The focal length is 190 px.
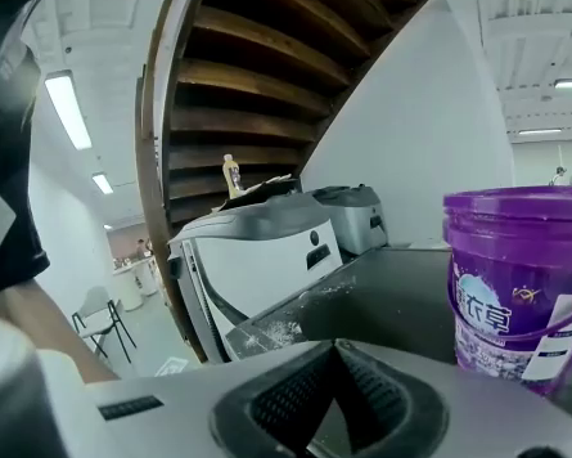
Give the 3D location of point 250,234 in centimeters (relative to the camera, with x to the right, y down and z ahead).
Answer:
(-9.9, 1.5, 54.1)

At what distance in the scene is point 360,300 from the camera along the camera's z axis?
31.2 centimetres

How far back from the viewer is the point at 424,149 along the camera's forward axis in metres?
1.049

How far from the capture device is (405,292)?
291mm

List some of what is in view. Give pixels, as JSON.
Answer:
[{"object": "wooden staircase", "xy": [264, 59]}, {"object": "bucket", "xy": [541, 284]}]

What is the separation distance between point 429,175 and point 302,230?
1.064 meters

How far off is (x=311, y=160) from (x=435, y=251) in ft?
5.091

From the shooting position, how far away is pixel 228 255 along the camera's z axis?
55.5 cm

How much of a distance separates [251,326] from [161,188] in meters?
1.373

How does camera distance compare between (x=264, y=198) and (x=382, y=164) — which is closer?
(x=264, y=198)

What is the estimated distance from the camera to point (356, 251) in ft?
3.528

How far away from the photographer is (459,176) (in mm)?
918

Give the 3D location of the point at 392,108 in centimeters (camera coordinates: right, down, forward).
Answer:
(71.6, -89.4, 114.6)

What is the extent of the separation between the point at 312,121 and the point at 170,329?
2.591m

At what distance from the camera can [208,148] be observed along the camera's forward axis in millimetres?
1364

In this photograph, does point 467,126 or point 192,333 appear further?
point 192,333

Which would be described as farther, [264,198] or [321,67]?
[321,67]

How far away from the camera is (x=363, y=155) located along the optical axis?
140.2 centimetres
